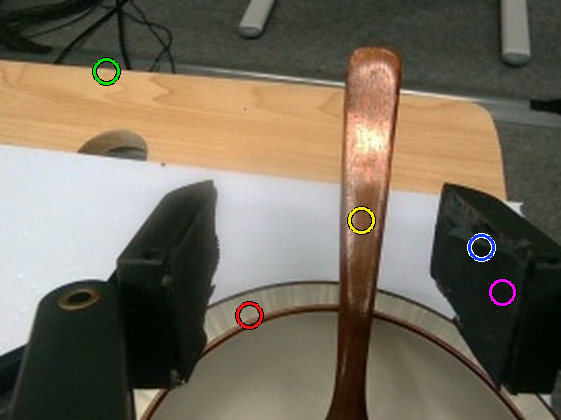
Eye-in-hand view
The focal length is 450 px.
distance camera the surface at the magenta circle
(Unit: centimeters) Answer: Around 7.7 centimeters
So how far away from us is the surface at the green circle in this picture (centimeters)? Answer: Around 35.0 centimeters
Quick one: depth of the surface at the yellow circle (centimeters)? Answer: Around 12.2 centimeters
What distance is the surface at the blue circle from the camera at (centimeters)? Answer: Around 8.4 centimeters
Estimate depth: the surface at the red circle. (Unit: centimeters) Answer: Around 18.0 centimeters
